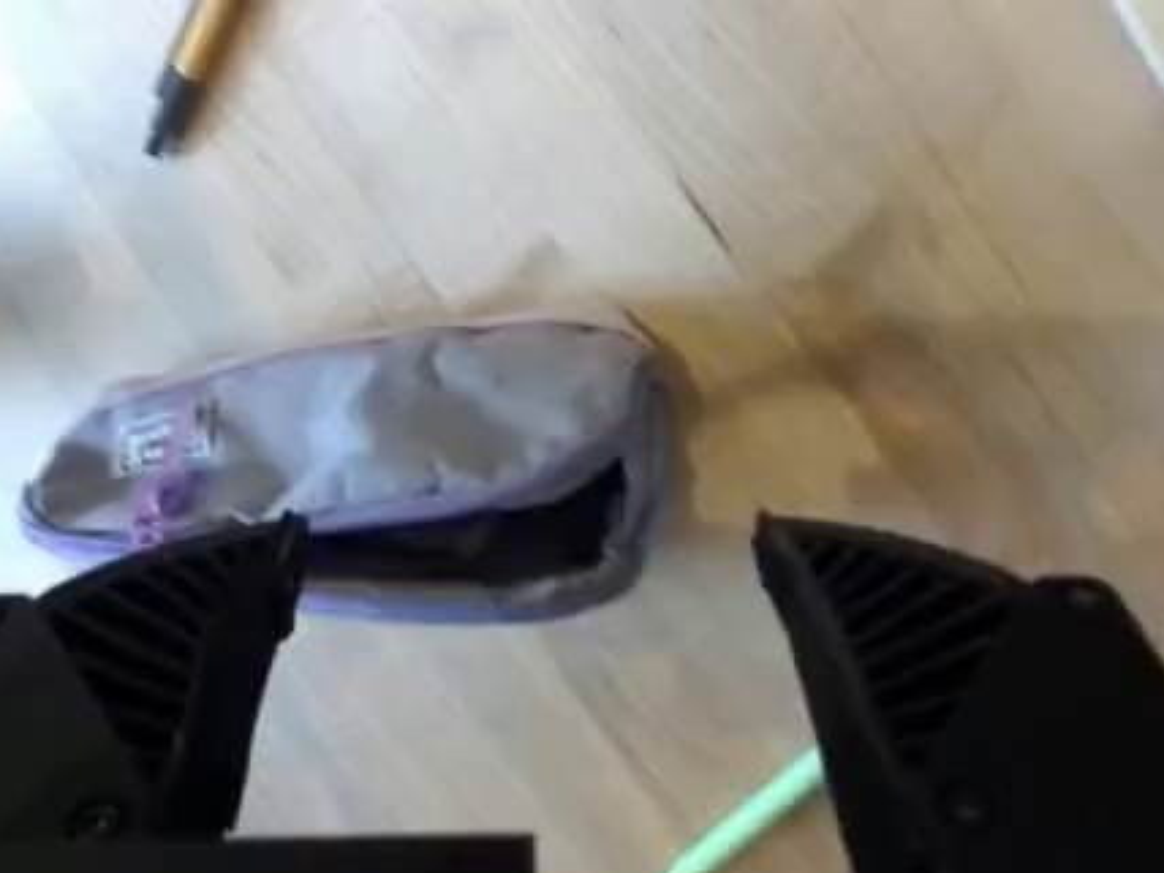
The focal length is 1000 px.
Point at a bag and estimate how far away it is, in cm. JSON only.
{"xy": [460, 444], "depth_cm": 27.8}
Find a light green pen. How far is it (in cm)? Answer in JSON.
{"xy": [792, 787], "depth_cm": 34.0}
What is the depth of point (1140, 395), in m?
0.300
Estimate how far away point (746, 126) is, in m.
0.322
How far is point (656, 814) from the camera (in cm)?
36.1
